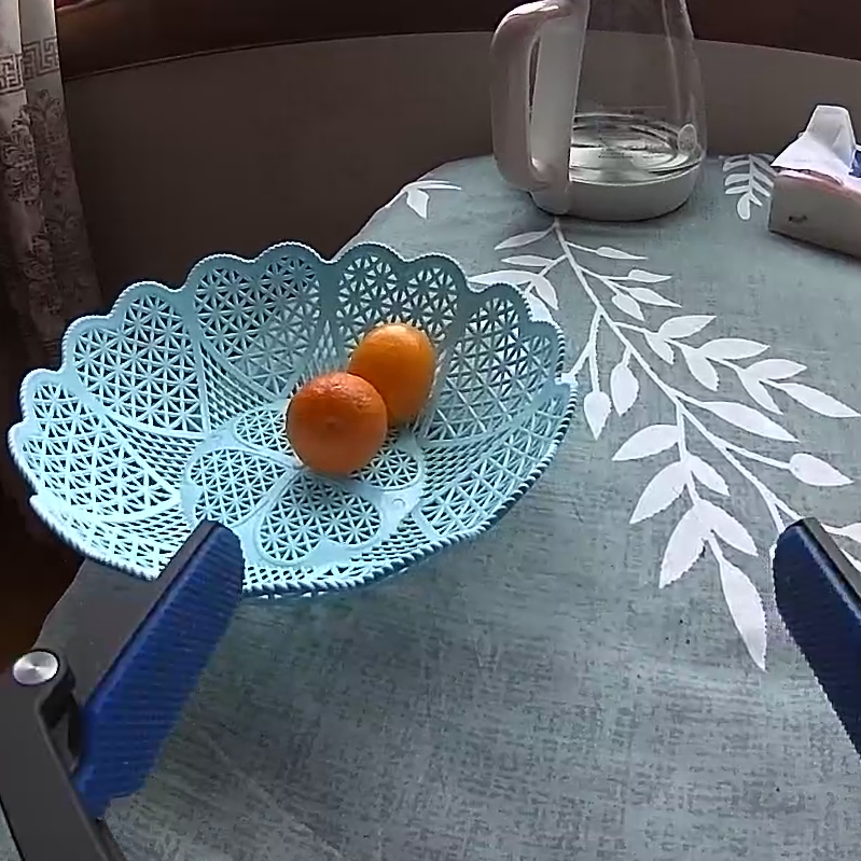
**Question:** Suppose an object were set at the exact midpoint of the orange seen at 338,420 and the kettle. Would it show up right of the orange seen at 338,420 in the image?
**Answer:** yes

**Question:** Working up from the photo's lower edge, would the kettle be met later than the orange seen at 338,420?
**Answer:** yes

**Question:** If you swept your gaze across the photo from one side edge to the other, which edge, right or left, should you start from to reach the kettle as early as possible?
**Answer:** right

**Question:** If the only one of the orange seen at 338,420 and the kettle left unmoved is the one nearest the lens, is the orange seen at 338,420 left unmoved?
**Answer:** yes

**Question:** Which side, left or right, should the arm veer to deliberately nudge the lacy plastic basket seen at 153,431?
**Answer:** left

